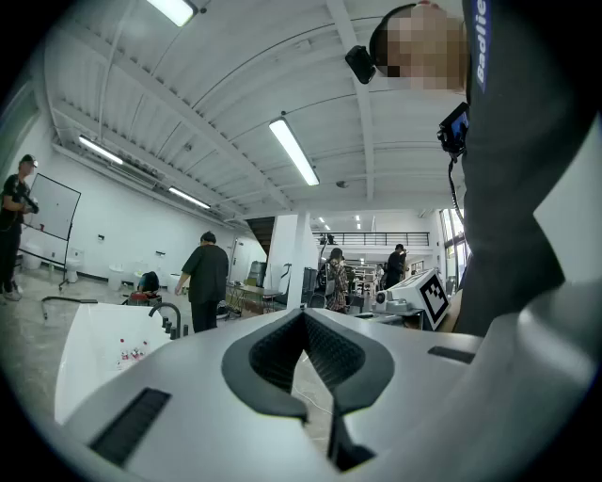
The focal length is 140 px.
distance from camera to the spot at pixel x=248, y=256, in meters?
About 6.020 meters
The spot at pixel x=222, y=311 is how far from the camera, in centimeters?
About 261.6 centimeters
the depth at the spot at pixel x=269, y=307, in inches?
About 126.5 inches
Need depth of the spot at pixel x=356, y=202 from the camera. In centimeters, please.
About 299.8 centimeters
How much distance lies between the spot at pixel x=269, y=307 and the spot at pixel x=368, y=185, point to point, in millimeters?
About 3380 millimeters
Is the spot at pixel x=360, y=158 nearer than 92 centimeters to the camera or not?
No
